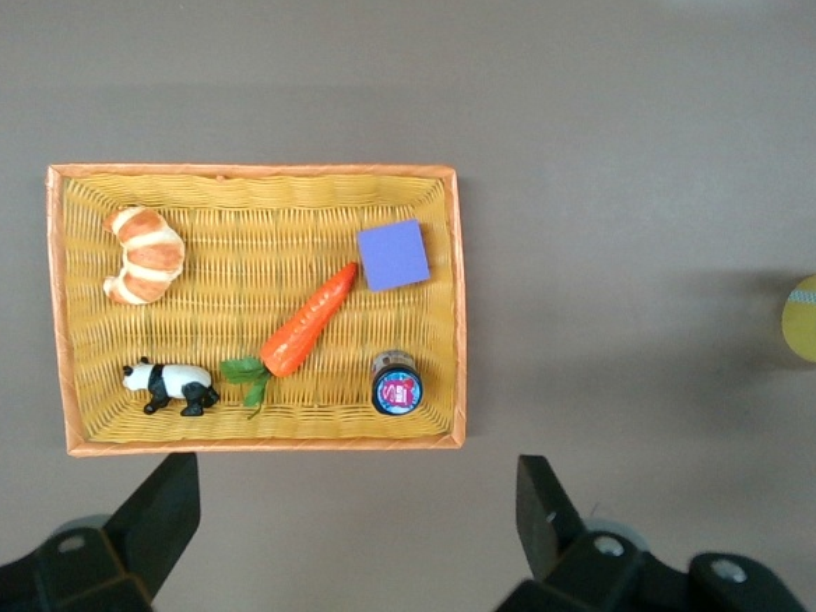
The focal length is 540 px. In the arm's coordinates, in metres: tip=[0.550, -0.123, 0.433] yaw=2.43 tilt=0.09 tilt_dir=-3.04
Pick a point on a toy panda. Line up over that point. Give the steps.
Toy panda: at (189, 382)
Going straight down, the gripper lands at: (358, 332)
Error right in the picture ≈ -0.175 m
Error up in the picture ≈ -0.042 m
Picture right, in the arm's axes = (cos(yaw), sin(yaw)) = (cos(2.43), sin(2.43)) = (-0.757, 0.653)
Picture up, in the arm's axes = (-sin(yaw), cos(yaw)) = (-0.653, -0.757)
Move = error right × picture right + error up × picture up = -0.175 × (-0.757, 0.653) + (-0.042) × (-0.653, -0.757) = (0.160, -0.082) m
Target = tip + move = (0.550, -0.123) + (0.160, -0.082) = (0.710, -0.205) m
Distance to move = √(0.160² + (-0.082)²) = 0.180 m
Lined up before moving (within 0.02 m)? 0.180 ≥ 0.02, so no
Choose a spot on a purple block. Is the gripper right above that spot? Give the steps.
Purple block: at (394, 261)
Going straight down, the gripper lands at: (358, 332)
Error right in the picture ≈ 0.037 m
Error up in the picture ≈ 0.075 m
Picture right, in the arm's axes = (cos(yaw), sin(yaw)) = (cos(2.43), sin(2.43)) = (-0.757, 0.653)
Picture up, in the arm's axes = (-sin(yaw), cos(yaw)) = (-0.653, -0.757)
Move = error right × picture right + error up × picture up = 0.037 × (-0.757, 0.653) + 0.075 × (-0.653, -0.757) = (-0.077, -0.033) m
Target = tip + move = (0.550, -0.123) + (-0.077, -0.033) = (0.473, -0.156) m
Distance to move = √((-0.077)² + (-0.033)²) = 0.084 m
Lined up (within 0.02 m)? 0.084 ≥ 0.02, so no
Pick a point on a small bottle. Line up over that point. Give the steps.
Small bottle: at (397, 389)
Going straight down, the gripper lands at: (358, 332)
Error right in the picture ≈ 0.036 m
Error up in the picture ≈ -0.046 m
Picture right, in the arm's axes = (cos(yaw), sin(yaw)) = (cos(2.43), sin(2.43)) = (-0.757, 0.653)
Picture up, in the arm's axes = (-sin(yaw), cos(yaw)) = (-0.653, -0.757)
Move = error right × picture right + error up × picture up = 0.036 × (-0.757, 0.653) + (-0.046) × (-0.653, -0.757) = (0.003, 0.058) m
Target = tip + move = (0.550, -0.123) + (0.003, 0.058) = (0.553, -0.065) m
Distance to move = √(0.003² + 0.058²) = 0.058 m
Lined up before moving (within 0.02 m)? 0.058 ≥ 0.02, so no
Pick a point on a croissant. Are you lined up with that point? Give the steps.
Croissant: at (153, 245)
Going straight down, the gripper lands at: (358, 332)
Error right in the picture ≈ -0.198 m
Error up in the picture ≈ 0.097 m
Picture right, in the arm's axes = (cos(yaw), sin(yaw)) = (cos(2.43), sin(2.43)) = (-0.757, 0.653)
Picture up, in the arm's axes = (-sin(yaw), cos(yaw)) = (-0.653, -0.757)
Move = error right × picture right + error up × picture up = -0.198 × (-0.757, 0.653) + 0.097 × (-0.653, -0.757) = (0.087, -0.203) m
Target = tip + move = (0.550, -0.123) + (0.087, -0.203) = (0.637, -0.326) m
Distance to move = √(0.087² + (-0.203)²) = 0.221 m
Lined up (within 0.02 m)? 0.221 ≥ 0.02, so no
